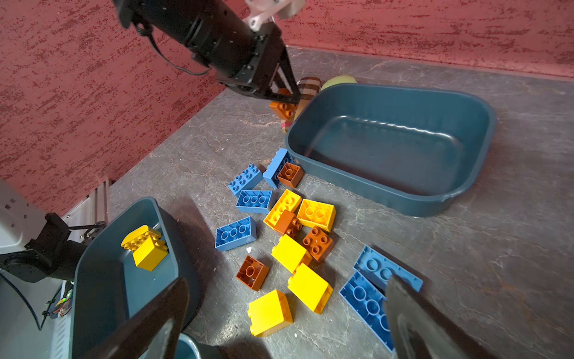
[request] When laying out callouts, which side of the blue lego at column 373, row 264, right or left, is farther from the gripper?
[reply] Right
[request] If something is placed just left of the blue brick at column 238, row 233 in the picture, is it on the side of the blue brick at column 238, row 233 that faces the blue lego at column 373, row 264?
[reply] No
